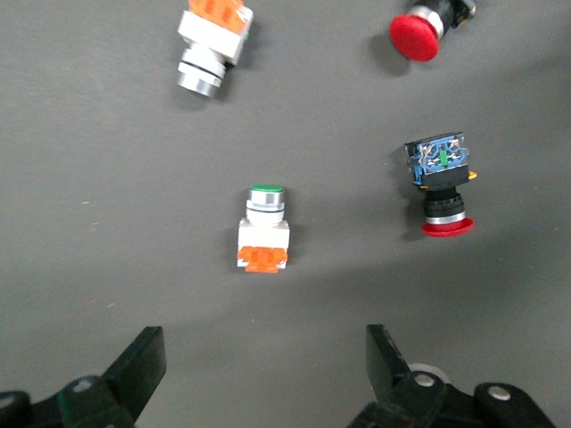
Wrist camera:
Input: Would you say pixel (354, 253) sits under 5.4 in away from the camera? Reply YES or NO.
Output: NO
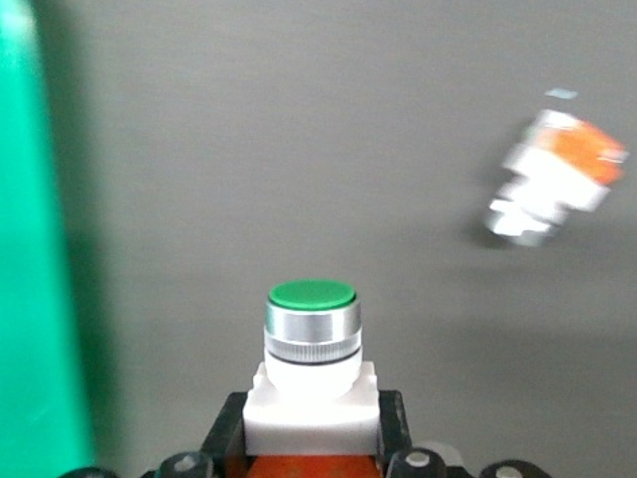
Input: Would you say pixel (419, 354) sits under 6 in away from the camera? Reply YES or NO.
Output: NO
